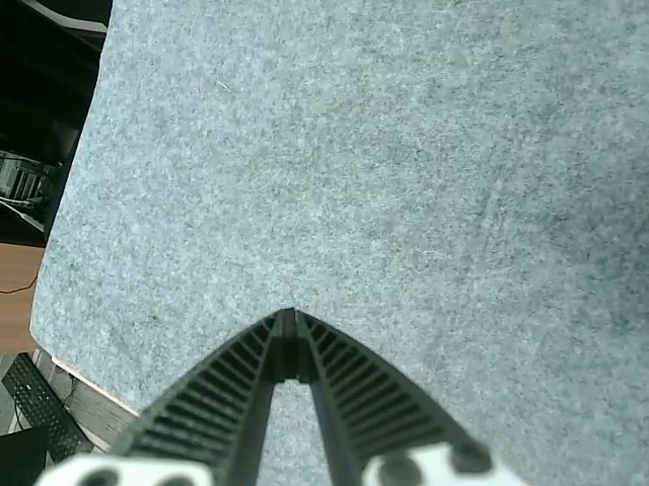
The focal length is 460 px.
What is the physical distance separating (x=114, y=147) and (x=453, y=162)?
304mm

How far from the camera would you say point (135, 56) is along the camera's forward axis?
422 millimetres

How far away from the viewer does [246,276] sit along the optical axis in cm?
35.3

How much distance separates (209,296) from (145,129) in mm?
165

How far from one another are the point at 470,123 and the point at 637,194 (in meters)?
0.105

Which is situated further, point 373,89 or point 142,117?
point 142,117

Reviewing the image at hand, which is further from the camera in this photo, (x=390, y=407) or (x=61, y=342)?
(x=61, y=342)

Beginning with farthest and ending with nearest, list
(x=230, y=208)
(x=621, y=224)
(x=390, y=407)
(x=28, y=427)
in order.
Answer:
(x=28, y=427), (x=230, y=208), (x=621, y=224), (x=390, y=407)

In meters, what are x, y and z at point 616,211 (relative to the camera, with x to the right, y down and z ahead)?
(0.169, -0.019, 0.265)

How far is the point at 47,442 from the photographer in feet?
4.217

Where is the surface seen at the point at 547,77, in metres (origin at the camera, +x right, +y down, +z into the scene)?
(0.140, -0.103, 0.285)

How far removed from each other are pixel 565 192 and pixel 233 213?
0.234 metres

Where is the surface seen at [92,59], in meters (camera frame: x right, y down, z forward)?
(-0.602, -0.484, 1.203)

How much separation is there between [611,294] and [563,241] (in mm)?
39

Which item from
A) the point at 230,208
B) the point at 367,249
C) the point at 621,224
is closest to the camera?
the point at 621,224

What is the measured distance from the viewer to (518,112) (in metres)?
0.289

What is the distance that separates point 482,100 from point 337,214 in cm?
12.2

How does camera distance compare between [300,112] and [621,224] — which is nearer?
[621,224]

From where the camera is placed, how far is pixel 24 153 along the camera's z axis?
126.9cm

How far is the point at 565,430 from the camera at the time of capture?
26.1cm

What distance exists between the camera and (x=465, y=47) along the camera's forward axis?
307 millimetres

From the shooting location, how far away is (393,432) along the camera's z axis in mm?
85

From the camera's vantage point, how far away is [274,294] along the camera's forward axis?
1.124 ft
